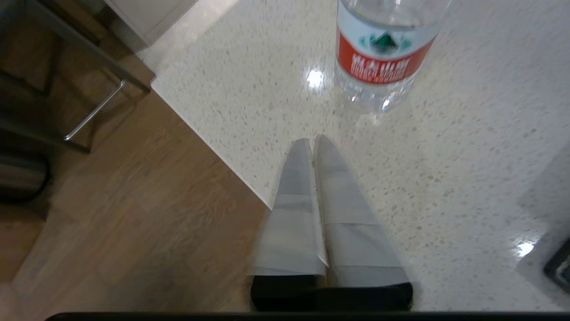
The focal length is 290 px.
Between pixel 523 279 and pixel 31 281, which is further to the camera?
pixel 31 281

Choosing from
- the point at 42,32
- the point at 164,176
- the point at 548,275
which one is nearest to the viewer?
the point at 548,275

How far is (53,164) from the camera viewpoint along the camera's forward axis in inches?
53.67

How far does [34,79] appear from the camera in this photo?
1.496 metres

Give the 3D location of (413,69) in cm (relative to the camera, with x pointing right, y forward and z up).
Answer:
(8.2, 18.6, 6.0)

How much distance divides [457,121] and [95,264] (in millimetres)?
1437

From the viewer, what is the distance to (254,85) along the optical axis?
28.0 centimetres

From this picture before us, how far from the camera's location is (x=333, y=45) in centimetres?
27.5

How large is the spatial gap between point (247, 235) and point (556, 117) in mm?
982

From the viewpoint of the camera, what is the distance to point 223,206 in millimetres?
1130

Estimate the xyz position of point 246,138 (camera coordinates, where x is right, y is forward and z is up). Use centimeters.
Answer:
(-3.7, 26.8, 2.2)

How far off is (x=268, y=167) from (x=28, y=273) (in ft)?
5.269

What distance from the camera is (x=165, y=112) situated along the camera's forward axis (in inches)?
50.28

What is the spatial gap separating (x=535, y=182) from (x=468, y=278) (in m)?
0.091

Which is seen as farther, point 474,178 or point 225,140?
point 225,140

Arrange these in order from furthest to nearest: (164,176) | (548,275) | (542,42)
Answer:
(164,176) → (542,42) → (548,275)

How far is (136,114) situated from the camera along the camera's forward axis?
1.312 meters

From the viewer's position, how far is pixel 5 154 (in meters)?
1.185

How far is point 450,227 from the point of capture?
8.73 inches

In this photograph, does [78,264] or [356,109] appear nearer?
[356,109]

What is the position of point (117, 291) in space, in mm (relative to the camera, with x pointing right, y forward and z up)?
(-686, 1162, -525)

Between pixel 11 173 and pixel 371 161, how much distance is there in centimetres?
156.0

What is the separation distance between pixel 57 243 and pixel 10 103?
806 mm
